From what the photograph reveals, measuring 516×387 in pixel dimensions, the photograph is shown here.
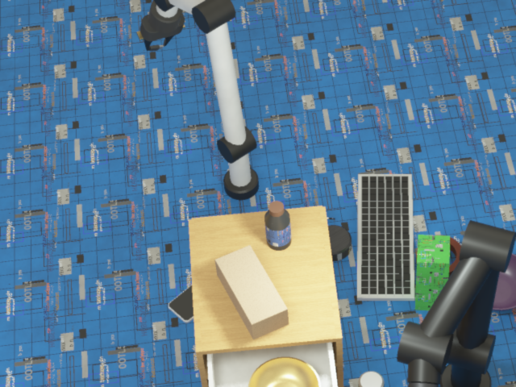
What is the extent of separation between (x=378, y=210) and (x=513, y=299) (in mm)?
387

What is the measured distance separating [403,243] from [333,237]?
0.535 ft

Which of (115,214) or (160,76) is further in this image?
(160,76)

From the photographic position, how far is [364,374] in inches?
117.22

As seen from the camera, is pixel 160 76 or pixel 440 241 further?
pixel 160 76

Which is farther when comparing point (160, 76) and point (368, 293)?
point (160, 76)

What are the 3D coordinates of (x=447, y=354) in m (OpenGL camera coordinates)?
(0.371, -0.316, -2.815)

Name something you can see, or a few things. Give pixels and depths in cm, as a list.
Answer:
- keyboard (385, 238): 333.6 cm

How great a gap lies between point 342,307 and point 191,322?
0.34 meters

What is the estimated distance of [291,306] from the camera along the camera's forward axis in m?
2.80

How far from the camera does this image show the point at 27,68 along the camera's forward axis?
3.76 meters

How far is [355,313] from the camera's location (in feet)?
10.60

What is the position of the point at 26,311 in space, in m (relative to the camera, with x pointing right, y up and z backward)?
(-0.532, -0.271, -3.288)

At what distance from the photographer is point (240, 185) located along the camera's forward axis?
3425 mm

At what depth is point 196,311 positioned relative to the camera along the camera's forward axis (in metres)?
2.81

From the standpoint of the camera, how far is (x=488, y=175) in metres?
3.45

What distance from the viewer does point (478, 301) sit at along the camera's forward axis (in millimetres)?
2850

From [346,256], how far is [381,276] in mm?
105
